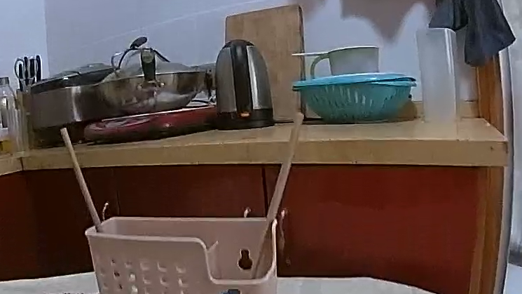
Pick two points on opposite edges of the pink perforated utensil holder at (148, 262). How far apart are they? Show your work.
True size: about 18.1 cm
Opposite edges: (99, 291), (275, 267)
Apparent size = sqrt((275 - 99)^2 + (291 - 267)^2) = 178 px
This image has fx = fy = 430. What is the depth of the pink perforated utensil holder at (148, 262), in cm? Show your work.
Depth = focal length * true size / apparent size = 430 * 18.1 / 178 = 43.7 cm
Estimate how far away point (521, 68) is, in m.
1.006
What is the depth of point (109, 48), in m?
1.589
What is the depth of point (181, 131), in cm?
105.8
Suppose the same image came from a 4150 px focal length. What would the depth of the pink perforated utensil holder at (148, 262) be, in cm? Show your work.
Depth = focal length * true size / apparent size = 4150 * 18.1 / 178 = 422.0 cm
